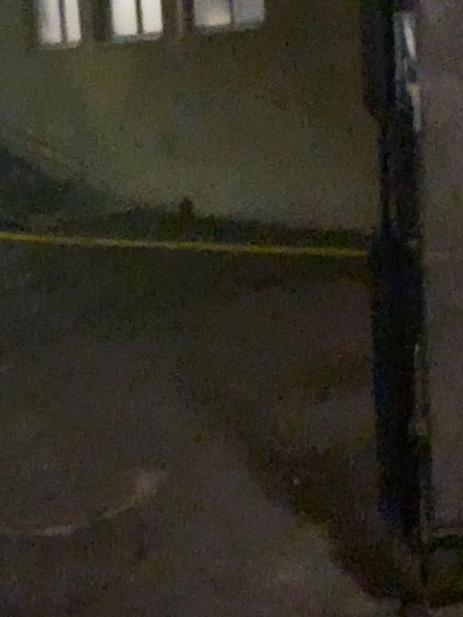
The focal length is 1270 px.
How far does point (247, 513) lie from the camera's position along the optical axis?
4.20 meters

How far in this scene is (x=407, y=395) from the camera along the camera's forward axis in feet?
10.8

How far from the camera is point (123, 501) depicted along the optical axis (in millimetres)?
4369

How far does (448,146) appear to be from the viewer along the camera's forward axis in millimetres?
3233

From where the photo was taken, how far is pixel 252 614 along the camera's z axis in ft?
11.4
